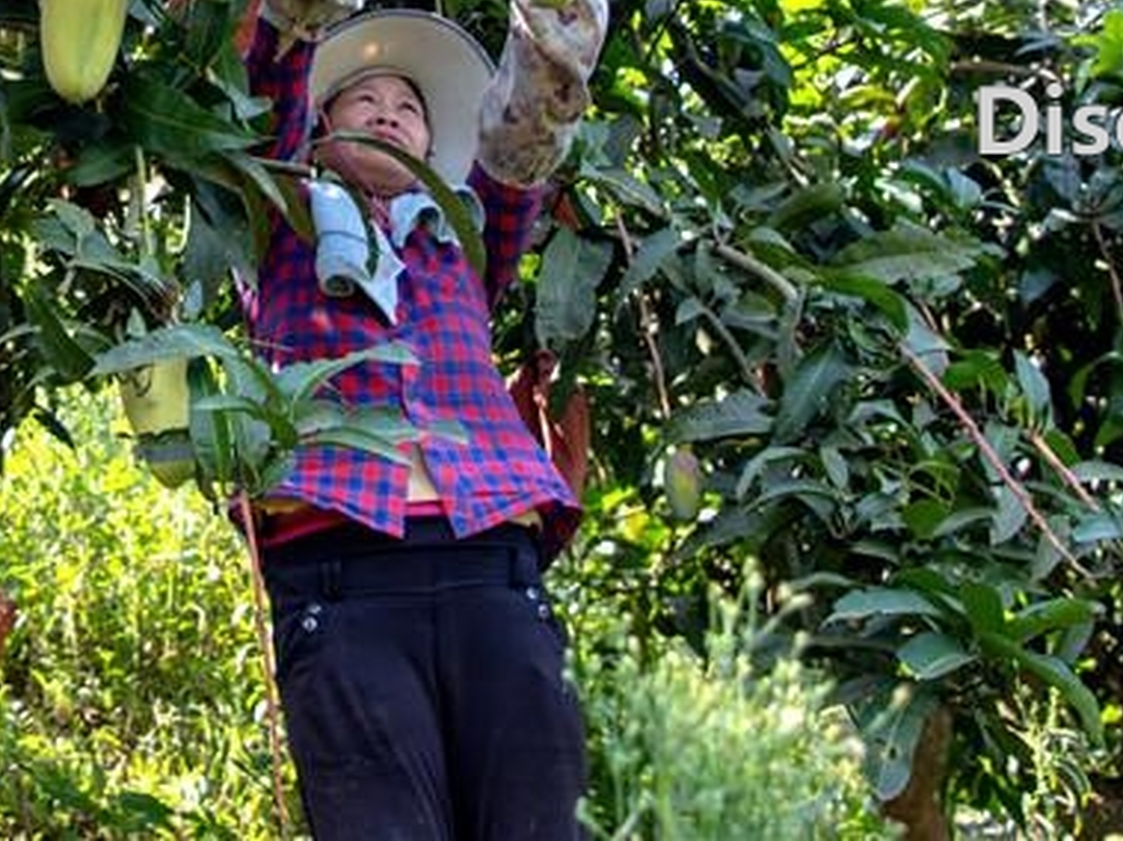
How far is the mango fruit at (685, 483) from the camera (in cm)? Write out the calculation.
Edges: (677, 447), (688, 520)
Physical size ≈ 7.5 cm
Size in the image = √((688 − 677)² + (520 − 447)²) = 74 px
Focal length ≈ 2160 px
Depth = focal length × physical size ÷ size in the image = 2160 × 7.5 ÷ 74 = 218.9 cm
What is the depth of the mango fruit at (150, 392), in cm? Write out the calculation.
Edges: (154, 362), (154, 436)
Physical size ≈ 5.8 cm
Size in the image = 436 − 362 = 74 px
Depth = focal length × physical size ÷ size in the image = 2160 × 5.8 ÷ 74 = 169.3 cm
